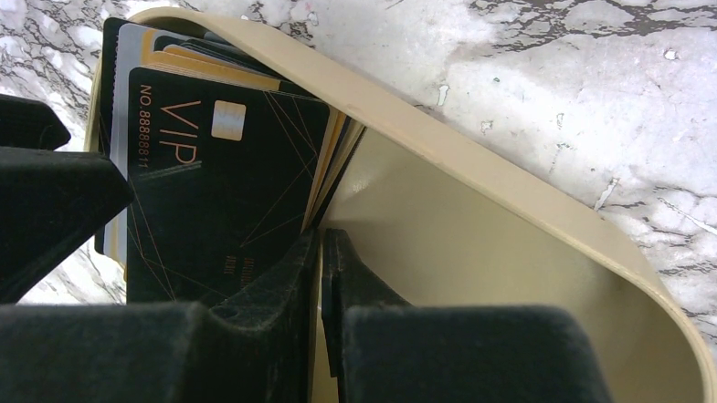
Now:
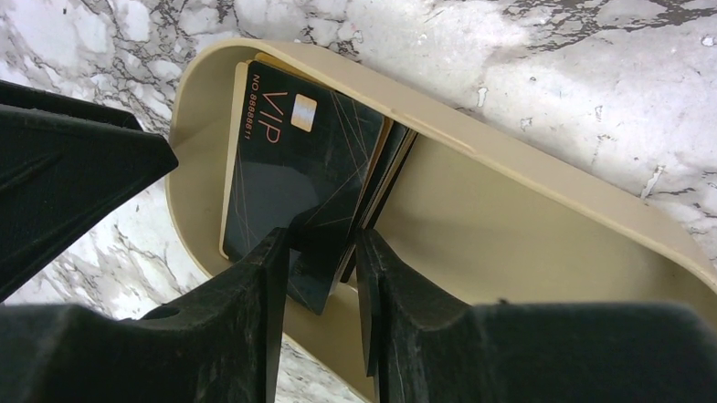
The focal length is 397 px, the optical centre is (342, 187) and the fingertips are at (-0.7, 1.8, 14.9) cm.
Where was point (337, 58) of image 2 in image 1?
[289, 42]
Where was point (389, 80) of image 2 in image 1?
[345, 70]
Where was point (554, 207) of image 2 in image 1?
[509, 215]
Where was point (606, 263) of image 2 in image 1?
[555, 273]
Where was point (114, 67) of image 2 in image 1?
[26, 30]
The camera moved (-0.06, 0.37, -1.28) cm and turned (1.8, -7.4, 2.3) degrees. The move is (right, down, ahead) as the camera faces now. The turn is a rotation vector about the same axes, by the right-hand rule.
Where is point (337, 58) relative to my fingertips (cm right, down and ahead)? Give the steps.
Same point in image 1: (289, 42)
Lens distortion: small
Without the rotation = (289, 42) rotated by (-1.8, 7.4, -2.3) degrees = (335, 58)
Disparity in x = 335 - 337 = -2 px, too small to triangulate
Estimated depth ≈ 13.8 cm
Right of the camera = (x - centre x) * depth / focal length = (337 - 342) * 13.8 / 397 = -0.2 cm
Down from the camera = (y - centre y) * depth / focal length = (58 - 187) * 13.8 / 397 = -4.5 cm
From the fingertips = (right, down, depth) - fingertips = (-0.2, -4.5, 13.8) - (-0.7, 1.8, 14.9) = (0.5, -6.3, -1.1) cm
If I closed now, would that point be between the fingertips? no
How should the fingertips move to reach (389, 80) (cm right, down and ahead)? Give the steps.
Same point in image 1: (345, 70)
Lens distortion: small
Without the rotation = (345, 70) rotated by (-1.8, 7.4, -2.3) degrees = (392, 81)
Disparity in x = 392 - 389 = 3 px, too small to triangulate
Estimated depth ≈ 13.6 cm
Right of the camera = (x - centre x) * depth / focal length = (389 - 342) * 13.6 / 397 = 1.6 cm
Down from the camera = (y - centre y) * depth / focal length = (80 - 187) * 13.6 / 397 = -3.7 cm
From the fingertips = (right, down, depth) - fingertips = (1.6, -3.7, 13.6) - (-0.7, 1.8, 14.9) = (2.3, -5.5, -1.3) cm
If I closed now, would that point be between the fingertips? no
